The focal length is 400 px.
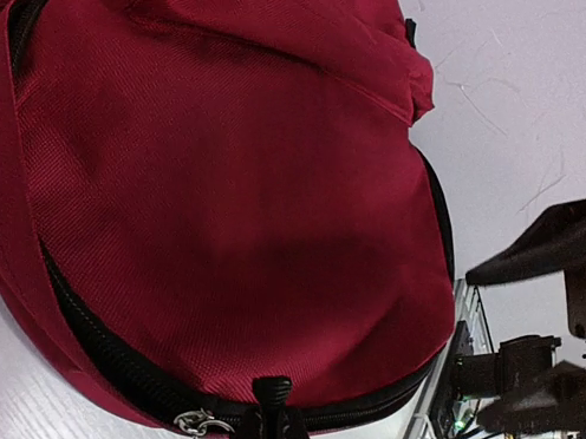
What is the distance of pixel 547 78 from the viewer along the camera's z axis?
0.462 metres

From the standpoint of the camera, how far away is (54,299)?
9.5 centimetres

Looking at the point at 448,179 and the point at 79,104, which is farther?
the point at 448,179

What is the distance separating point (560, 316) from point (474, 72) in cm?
43.7

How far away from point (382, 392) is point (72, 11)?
0.622ft

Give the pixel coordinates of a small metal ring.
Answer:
(201, 425)

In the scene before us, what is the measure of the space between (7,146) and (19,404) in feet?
0.372

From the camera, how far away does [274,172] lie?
171 mm

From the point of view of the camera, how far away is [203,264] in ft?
0.480

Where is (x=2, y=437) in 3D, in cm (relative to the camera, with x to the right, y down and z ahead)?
(-12.1, 9.3, 12.1)

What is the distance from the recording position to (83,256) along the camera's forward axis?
112 millimetres

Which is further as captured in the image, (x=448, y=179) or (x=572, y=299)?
(x=448, y=179)

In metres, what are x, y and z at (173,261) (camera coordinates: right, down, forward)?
(-0.043, 0.015, 0.139)

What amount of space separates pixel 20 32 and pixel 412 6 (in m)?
0.540

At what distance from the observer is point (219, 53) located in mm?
158

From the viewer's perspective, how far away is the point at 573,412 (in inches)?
5.08

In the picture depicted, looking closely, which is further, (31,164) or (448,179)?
(448,179)

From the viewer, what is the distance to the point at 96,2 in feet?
0.409
